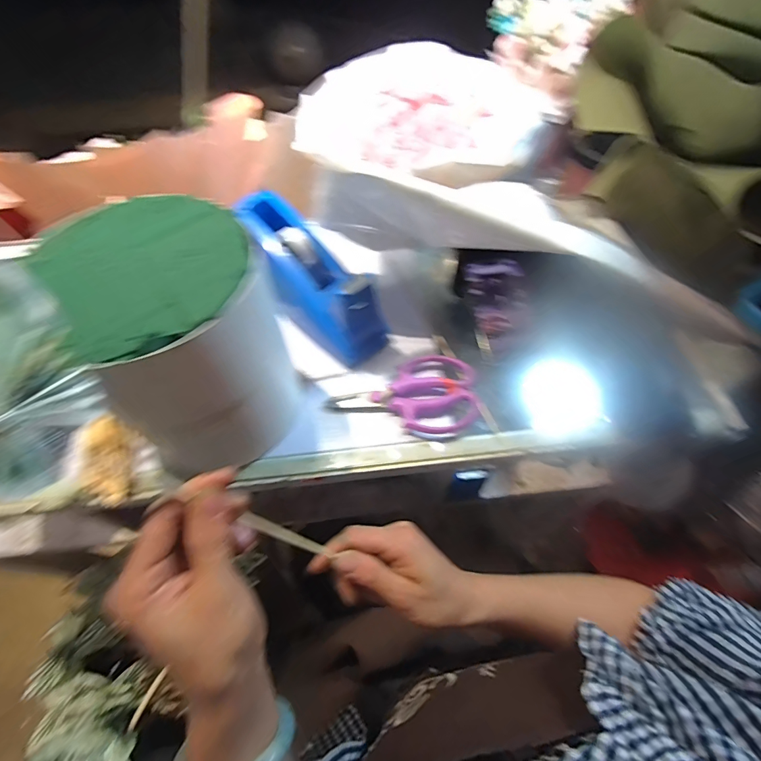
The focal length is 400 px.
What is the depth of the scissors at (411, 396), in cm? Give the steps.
Edges: (332, 397), (457, 437)
Actual span across the line of sight ≈ 14.3 cm
Span in the image = sqrt((457 - 332)^2 + (437 - 397)^2) = 131 px
Depth = focal length * actual span / span in the image = 400 * 14.3 / 131 = 43.7 cm
